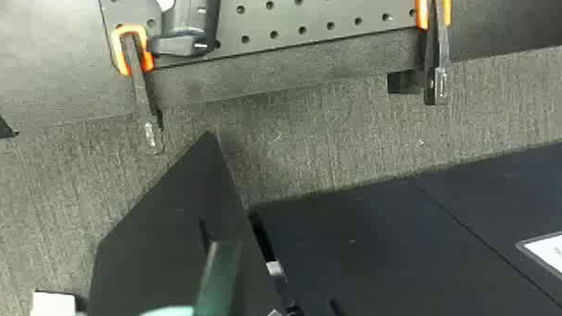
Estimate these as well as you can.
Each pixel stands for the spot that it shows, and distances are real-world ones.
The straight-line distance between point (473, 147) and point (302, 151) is 0.4 m.
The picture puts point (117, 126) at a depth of 1.4 m.
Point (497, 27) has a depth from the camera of 0.7 m.
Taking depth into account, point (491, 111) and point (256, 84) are 1.0 m apart.
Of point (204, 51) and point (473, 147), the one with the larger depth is point (473, 147).
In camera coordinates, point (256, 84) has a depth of 0.6 m.
